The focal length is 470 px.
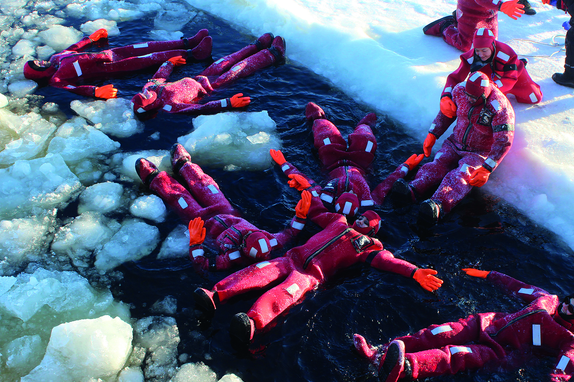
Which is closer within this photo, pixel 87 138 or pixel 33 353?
pixel 33 353

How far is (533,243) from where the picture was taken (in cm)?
482

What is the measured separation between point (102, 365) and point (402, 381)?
2414 mm

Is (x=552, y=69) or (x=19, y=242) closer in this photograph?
(x=19, y=242)

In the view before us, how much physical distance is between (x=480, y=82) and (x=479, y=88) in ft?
0.24

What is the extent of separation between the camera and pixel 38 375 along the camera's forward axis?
146 inches

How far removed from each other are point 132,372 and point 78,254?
1.55 meters

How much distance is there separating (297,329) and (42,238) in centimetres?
283

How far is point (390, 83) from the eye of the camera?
6.80 metres

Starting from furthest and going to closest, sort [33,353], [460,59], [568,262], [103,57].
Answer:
1. [103,57]
2. [460,59]
3. [568,262]
4. [33,353]

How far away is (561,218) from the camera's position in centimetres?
494

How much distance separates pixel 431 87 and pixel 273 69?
8.44ft

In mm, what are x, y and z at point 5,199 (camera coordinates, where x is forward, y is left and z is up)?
(5291, 3106, -101)

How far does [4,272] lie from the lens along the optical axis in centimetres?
458

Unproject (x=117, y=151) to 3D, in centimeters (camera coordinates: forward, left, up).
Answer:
(613, 217, 50)

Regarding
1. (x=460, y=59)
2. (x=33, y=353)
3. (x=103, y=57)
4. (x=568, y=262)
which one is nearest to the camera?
(x=33, y=353)

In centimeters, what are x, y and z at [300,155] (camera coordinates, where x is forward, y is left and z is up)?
(606, -17, 46)

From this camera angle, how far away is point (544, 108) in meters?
5.94

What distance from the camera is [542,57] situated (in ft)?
22.6

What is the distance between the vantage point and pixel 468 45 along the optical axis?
23.3ft

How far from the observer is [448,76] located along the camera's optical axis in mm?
5999

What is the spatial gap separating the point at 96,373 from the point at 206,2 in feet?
25.0
